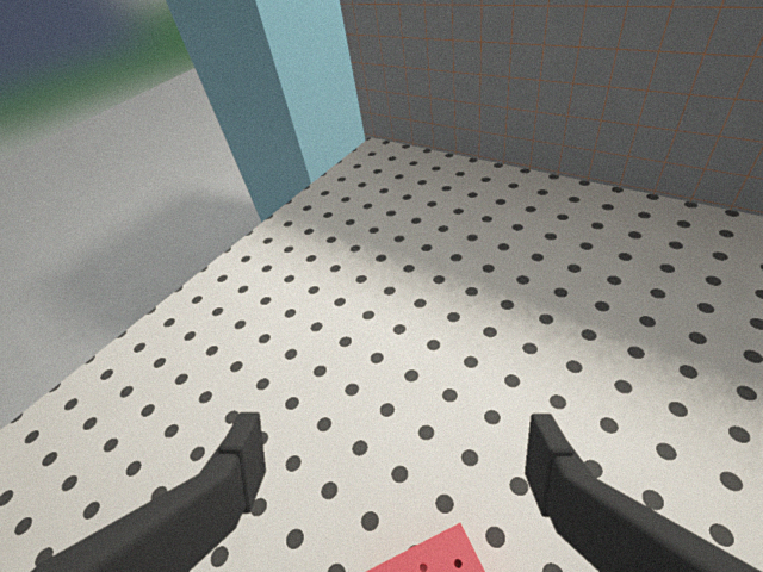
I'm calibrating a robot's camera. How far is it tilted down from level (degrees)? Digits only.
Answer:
45
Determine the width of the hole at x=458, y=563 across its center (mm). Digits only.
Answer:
6
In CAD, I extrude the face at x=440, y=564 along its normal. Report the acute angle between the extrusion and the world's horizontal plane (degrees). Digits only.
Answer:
90
